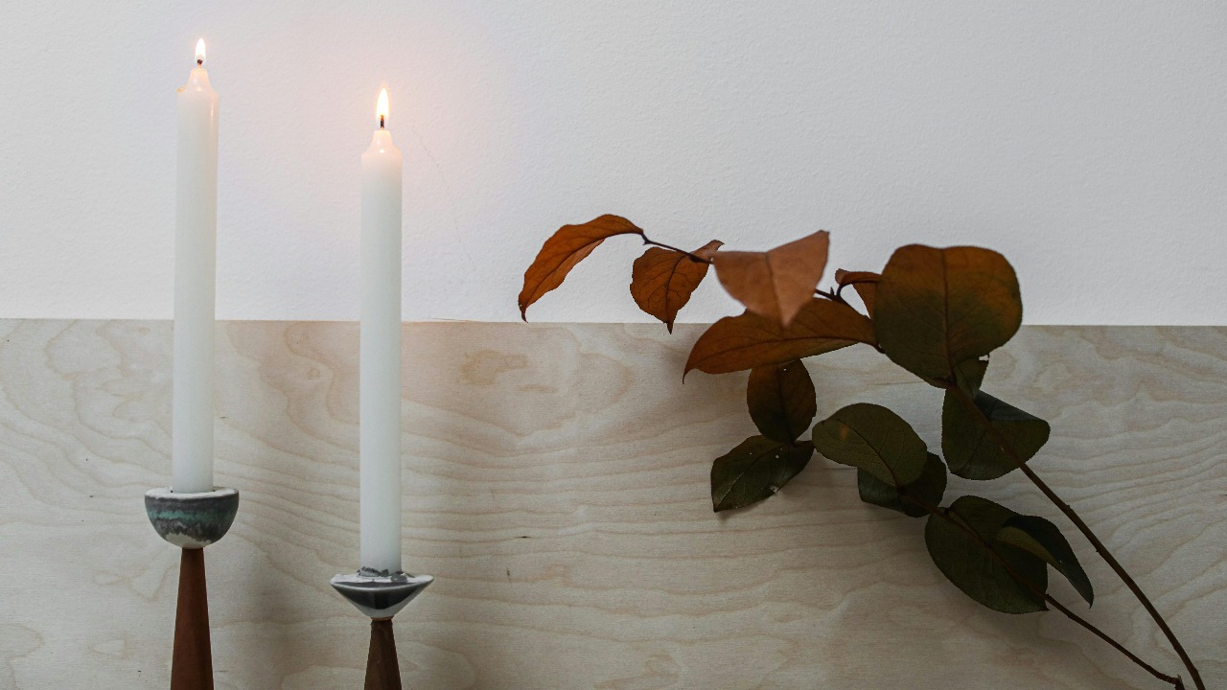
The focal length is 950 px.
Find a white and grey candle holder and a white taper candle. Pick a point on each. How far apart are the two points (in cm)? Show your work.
White and grey candle holder: pixel (381, 612), depth: about 50.3 cm
White taper candle: pixel (381, 352), depth: about 52.1 cm
Gap in the image plane: about 13.8 cm
Depth gap = 52.1 - 50.3 = 1.8 cm
Distance = sqrt(gap in the image plane^2 + depth gap^2) = sqrt(13.8^2 + 1.8^2) = 13.9 cm
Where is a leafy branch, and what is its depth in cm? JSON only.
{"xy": [863, 436], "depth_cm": 53.6}
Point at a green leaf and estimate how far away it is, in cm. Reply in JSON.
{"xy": [945, 307], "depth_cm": 45.5}
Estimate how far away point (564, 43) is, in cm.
66.9
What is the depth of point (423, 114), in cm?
65.9
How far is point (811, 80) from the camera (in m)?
0.674
